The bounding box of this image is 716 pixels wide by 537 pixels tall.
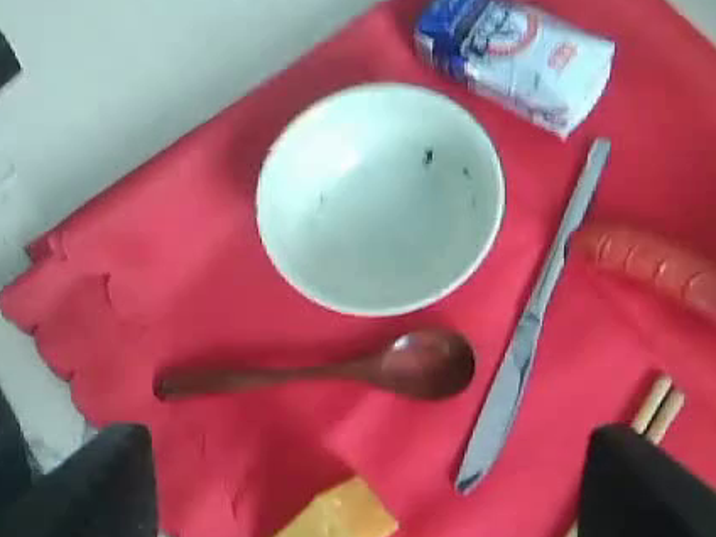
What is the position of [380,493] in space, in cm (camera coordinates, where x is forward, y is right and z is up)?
(43.7, 1.2, -11.8)

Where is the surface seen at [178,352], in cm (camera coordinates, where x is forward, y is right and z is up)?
(47.7, -10.3, -4.8)

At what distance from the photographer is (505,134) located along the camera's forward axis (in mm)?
481

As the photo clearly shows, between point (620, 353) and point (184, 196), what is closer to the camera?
point (620, 353)

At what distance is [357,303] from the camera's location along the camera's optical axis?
42.0 centimetres

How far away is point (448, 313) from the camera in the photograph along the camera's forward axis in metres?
0.457

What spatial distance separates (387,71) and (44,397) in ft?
0.912

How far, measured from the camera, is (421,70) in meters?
0.497

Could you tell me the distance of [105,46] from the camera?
0.548 metres

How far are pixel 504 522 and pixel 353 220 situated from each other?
0.182 metres

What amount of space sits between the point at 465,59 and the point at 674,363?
0.648ft

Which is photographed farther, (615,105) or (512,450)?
(615,105)

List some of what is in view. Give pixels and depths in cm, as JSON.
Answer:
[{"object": "bowl", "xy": [380, 200], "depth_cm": 47.9}]

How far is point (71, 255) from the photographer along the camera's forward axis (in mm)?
494

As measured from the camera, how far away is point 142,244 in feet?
1.614

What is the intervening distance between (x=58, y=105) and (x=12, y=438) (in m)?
0.211

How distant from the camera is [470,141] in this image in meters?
0.439

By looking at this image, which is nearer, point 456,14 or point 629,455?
point 629,455
